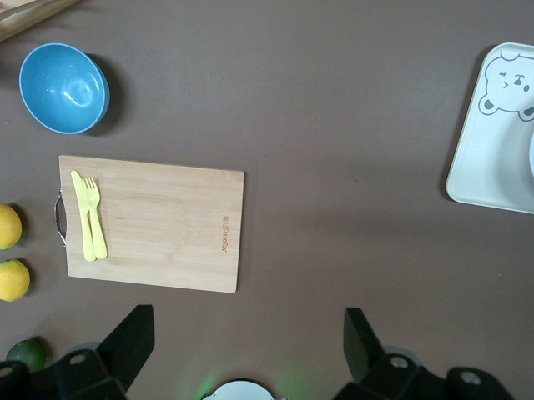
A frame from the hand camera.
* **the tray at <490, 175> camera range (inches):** 22.4
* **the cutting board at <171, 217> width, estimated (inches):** 12.7
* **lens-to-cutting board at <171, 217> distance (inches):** 23.3
